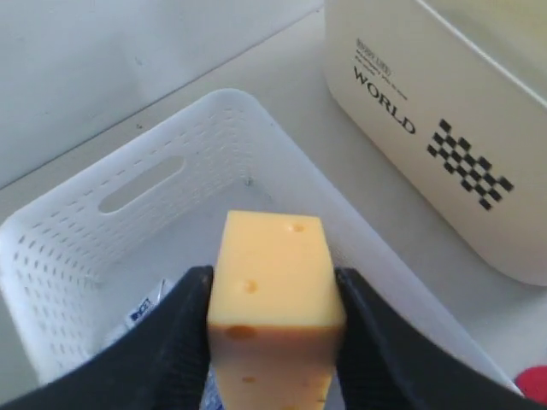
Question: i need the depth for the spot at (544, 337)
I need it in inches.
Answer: 9.6 in

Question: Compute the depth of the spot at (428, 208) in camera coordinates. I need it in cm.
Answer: 28.1 cm

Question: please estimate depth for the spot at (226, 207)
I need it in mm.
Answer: 288 mm

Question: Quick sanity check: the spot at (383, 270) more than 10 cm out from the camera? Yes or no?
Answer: yes

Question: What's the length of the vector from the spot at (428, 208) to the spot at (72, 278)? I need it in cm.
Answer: 22.5 cm

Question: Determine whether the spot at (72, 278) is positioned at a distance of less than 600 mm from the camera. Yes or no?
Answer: yes

